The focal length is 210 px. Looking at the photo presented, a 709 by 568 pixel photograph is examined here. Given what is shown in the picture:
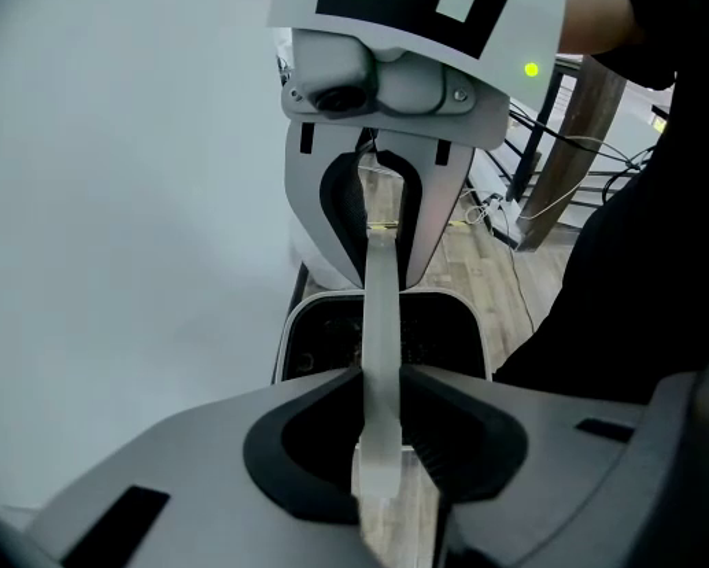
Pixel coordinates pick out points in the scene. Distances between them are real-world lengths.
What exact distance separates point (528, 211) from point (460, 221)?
0.434 m

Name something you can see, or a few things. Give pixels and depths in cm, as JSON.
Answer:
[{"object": "handle", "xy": [383, 316], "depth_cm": 11.8}]

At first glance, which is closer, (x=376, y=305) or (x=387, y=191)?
(x=376, y=305)

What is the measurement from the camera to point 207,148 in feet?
1.308

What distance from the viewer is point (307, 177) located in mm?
93

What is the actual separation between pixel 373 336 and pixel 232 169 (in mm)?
636

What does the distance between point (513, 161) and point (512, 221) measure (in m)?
0.455

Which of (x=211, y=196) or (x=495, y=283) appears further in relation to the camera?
(x=495, y=283)

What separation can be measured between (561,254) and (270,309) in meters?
1.764

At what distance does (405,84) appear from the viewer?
0.054 m

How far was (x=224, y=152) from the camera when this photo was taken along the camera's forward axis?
0.455m

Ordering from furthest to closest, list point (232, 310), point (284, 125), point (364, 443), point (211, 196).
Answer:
point (284, 125) > point (232, 310) > point (211, 196) > point (364, 443)

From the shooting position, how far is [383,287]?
0.123 metres

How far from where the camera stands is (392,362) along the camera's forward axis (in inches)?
4.33

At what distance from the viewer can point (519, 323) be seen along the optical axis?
2.815 feet

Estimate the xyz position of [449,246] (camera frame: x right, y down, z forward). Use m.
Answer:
(0.558, -0.220, 1.131)

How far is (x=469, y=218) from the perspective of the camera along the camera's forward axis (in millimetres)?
1217

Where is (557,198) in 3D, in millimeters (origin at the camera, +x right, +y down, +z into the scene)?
(1051, -433, 731)
